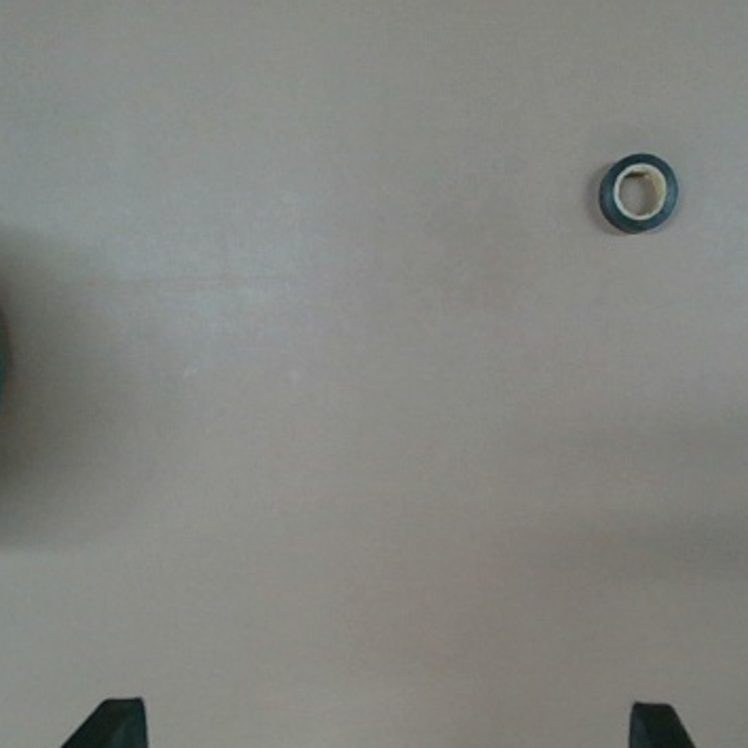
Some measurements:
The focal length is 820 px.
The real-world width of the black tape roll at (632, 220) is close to 5.7 cm.
